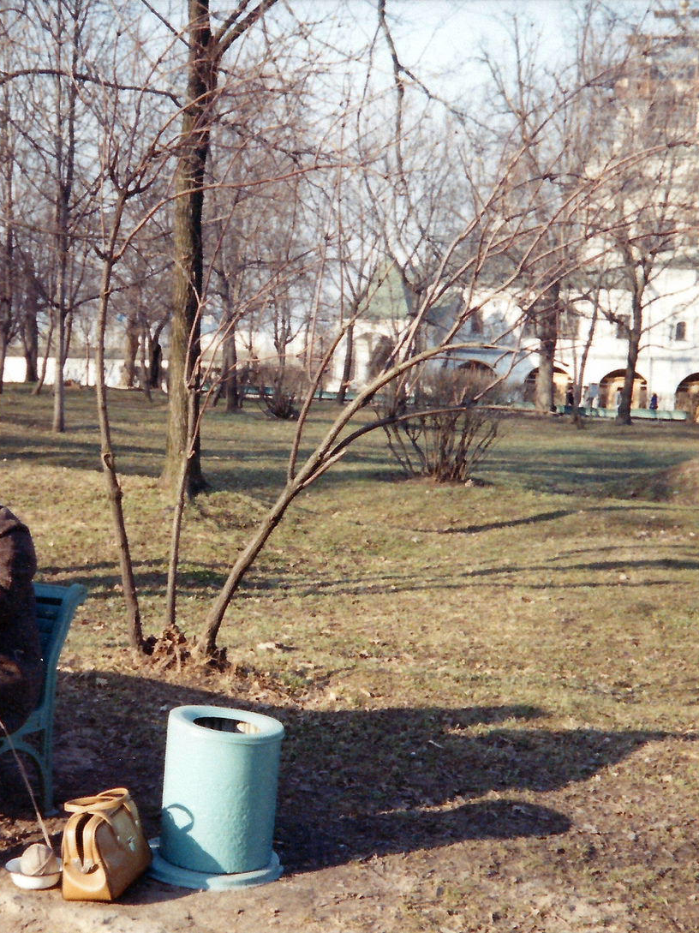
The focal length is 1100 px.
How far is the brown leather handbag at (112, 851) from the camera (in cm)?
323.4
